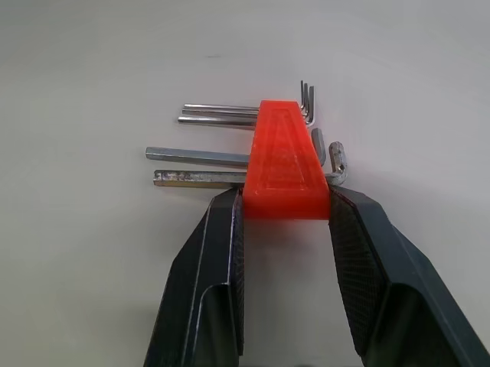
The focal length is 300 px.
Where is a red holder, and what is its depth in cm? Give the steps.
Pixel: (285, 162)
Endpoints: (250, 159), (318, 160)
Size in pixels = √((318 - 250)² + (160 - 159)²) = 68 px
Physical size ≈ 2.2 cm
Depth = focal length · physical size / size in pixels = 300 · 2.2 / 68 = 9.7 cm
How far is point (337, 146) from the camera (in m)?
0.126
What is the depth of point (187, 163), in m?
0.120
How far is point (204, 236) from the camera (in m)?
0.069
